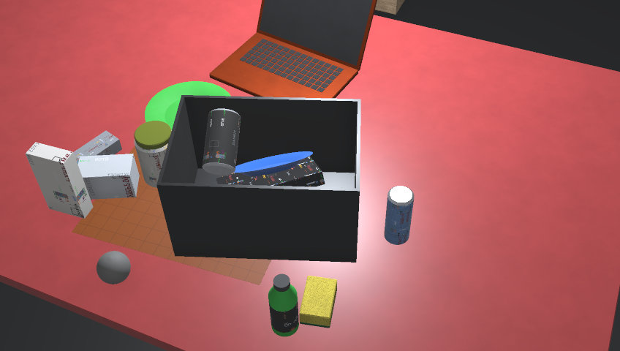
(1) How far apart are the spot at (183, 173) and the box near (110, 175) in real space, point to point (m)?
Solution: ~0.17 m
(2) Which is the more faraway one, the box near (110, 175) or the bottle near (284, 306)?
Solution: The box
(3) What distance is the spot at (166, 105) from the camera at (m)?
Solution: ~1.82 m
